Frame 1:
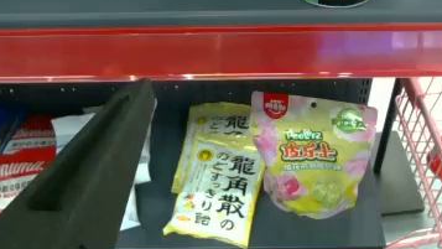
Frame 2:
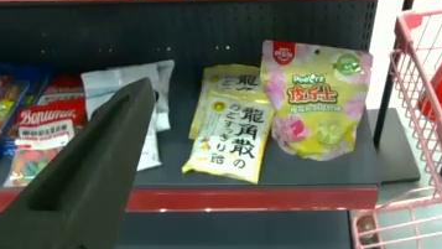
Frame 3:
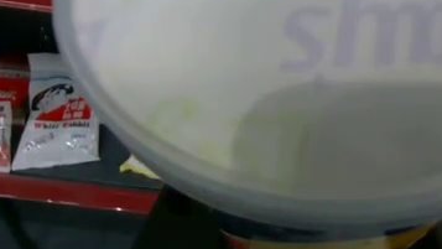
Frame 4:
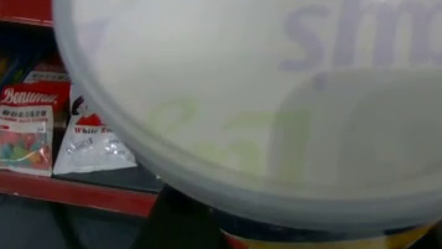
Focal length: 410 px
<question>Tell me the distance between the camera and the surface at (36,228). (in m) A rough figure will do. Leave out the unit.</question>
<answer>1.11</answer>
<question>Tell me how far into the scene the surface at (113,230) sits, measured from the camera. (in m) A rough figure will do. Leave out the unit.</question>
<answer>1.08</answer>
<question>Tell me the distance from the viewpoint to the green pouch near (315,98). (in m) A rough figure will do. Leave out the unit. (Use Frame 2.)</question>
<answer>0.63</answer>
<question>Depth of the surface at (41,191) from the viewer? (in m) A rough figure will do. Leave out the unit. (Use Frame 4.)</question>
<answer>0.74</answer>
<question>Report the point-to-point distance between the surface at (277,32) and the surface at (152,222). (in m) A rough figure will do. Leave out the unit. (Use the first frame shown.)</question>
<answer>0.46</answer>
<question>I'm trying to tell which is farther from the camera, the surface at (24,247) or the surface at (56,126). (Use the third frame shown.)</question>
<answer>surface at (24,247)</answer>
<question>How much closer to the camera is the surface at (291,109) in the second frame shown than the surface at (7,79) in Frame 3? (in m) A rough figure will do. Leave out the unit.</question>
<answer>0.14</answer>
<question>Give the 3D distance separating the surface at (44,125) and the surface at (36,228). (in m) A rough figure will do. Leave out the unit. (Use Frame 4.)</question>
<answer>0.48</answer>
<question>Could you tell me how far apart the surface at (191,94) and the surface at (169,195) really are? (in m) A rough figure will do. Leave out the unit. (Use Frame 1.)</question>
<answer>0.20</answer>
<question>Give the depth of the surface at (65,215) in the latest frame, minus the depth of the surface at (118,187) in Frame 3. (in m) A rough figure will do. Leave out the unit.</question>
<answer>0.41</answer>
